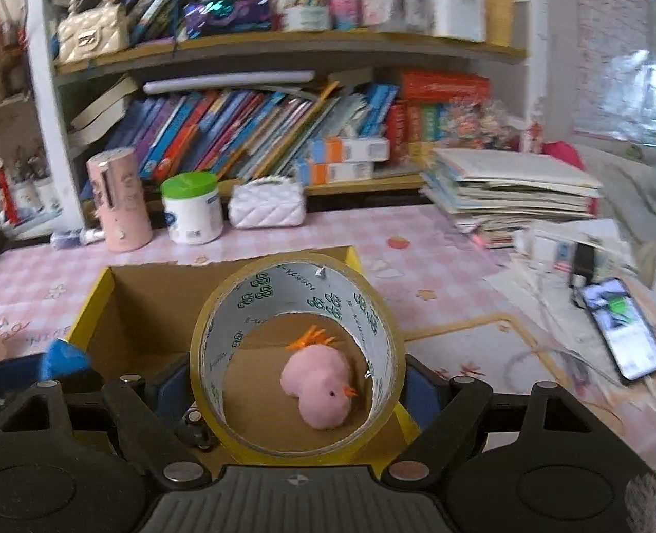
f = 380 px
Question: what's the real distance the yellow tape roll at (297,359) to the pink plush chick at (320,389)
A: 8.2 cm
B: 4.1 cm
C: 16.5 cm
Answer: B

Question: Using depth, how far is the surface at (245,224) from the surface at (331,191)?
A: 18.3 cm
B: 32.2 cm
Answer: A

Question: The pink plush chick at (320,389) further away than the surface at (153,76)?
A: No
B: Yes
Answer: A

